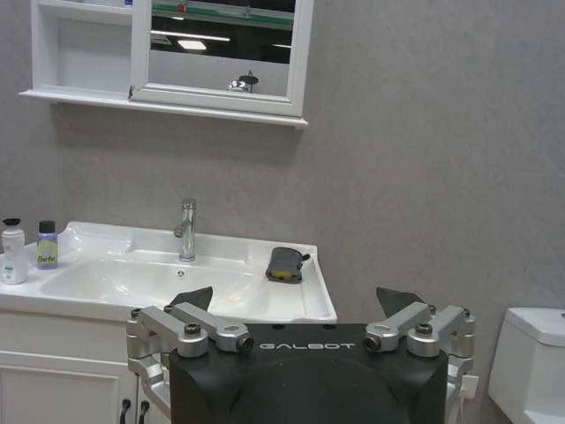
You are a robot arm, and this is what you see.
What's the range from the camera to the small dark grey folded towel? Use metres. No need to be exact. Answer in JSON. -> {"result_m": 0.98}
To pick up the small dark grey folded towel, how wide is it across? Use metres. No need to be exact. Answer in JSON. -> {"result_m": 0.09}
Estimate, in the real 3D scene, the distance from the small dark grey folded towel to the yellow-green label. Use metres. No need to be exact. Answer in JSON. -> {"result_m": 0.61}
